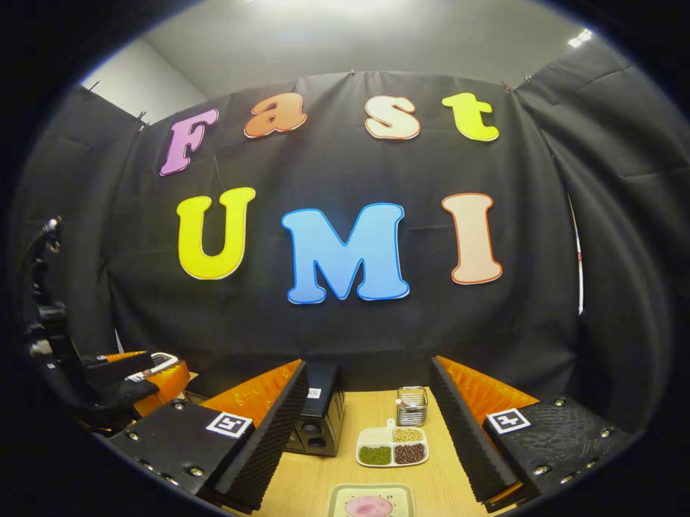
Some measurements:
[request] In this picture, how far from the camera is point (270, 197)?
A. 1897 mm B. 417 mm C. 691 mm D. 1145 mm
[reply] C. 691 mm
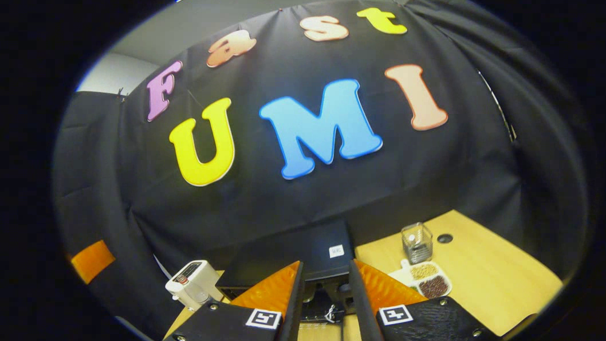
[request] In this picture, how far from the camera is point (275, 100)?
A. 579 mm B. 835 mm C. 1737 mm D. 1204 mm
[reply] A. 579 mm
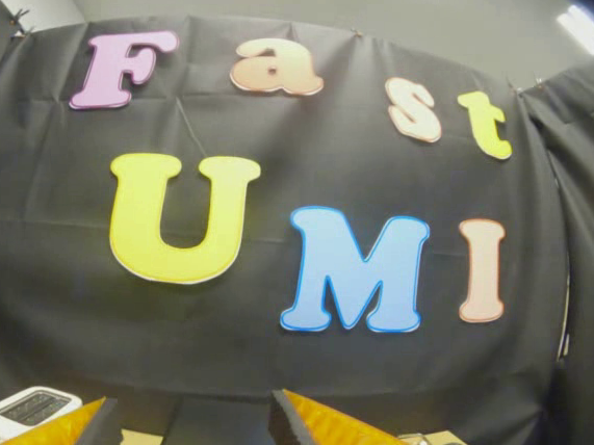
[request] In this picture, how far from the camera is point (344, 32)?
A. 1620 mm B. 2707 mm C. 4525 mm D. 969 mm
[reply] D. 969 mm
